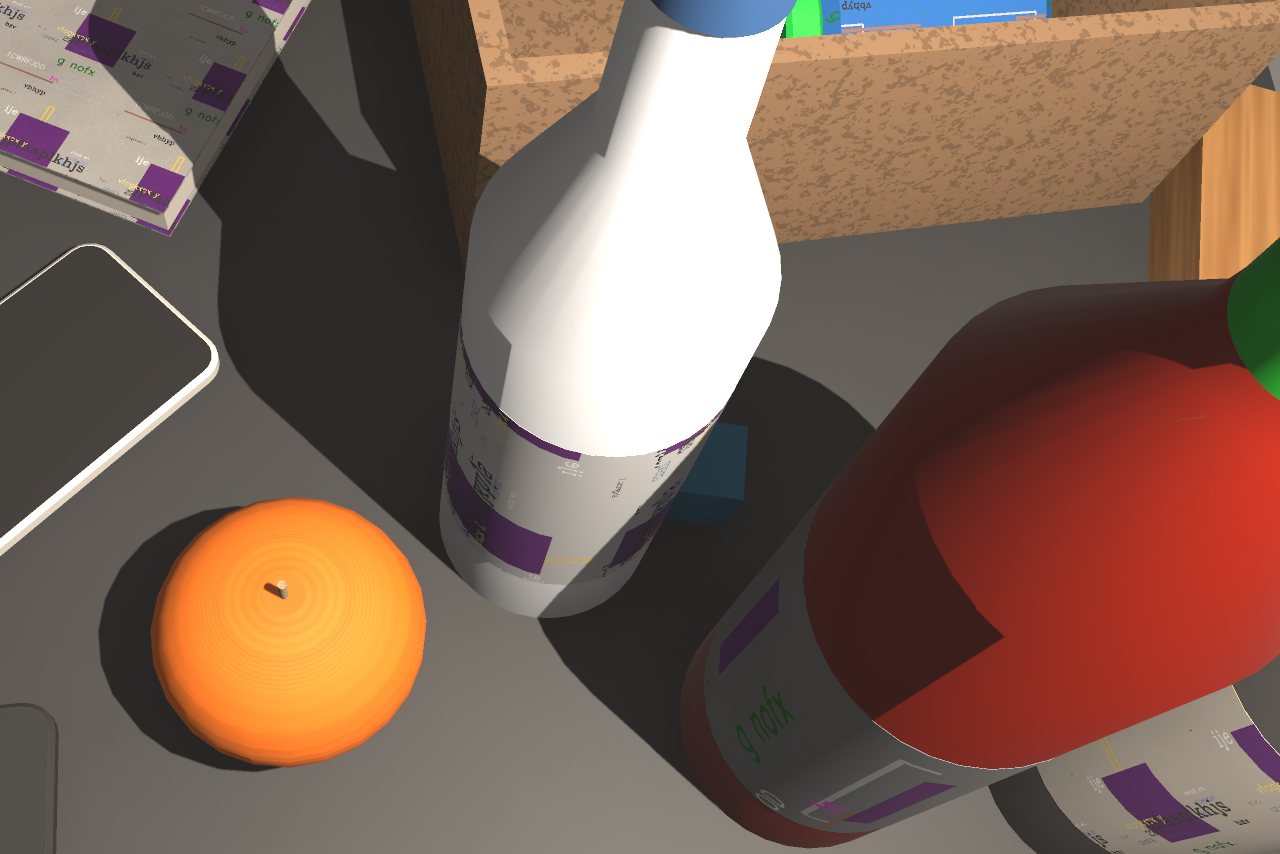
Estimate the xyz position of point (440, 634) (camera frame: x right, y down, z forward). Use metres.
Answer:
(-0.069, 0.072, 0.474)

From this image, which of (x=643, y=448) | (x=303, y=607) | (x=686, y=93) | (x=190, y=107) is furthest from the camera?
(x=190, y=107)

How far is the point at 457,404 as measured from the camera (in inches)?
15.16

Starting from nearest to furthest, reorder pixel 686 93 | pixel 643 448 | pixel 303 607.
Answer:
pixel 686 93 → pixel 643 448 → pixel 303 607

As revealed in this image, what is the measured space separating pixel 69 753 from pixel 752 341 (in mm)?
269

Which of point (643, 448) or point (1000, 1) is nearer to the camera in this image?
point (643, 448)

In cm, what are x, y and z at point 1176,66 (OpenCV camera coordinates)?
(19.7, -13.2, 50.4)

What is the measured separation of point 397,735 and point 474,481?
10.8 centimetres

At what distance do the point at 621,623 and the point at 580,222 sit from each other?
0.228 meters

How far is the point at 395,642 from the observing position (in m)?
0.408

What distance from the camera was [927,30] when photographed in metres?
0.463

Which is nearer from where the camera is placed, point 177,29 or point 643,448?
point 643,448

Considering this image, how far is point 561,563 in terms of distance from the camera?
427 mm

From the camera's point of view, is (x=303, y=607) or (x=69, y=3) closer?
(x=303, y=607)

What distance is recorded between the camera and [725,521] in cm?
50.3

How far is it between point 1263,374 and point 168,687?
1.029 ft

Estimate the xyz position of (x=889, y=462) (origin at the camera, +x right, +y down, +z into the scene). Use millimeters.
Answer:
(51, 7, 283)

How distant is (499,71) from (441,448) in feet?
0.470

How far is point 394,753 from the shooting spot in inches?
17.95

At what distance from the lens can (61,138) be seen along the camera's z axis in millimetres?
507

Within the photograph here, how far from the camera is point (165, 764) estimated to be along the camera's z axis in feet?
1.451

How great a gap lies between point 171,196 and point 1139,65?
35.6 centimetres

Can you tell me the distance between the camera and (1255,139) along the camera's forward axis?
57.3cm
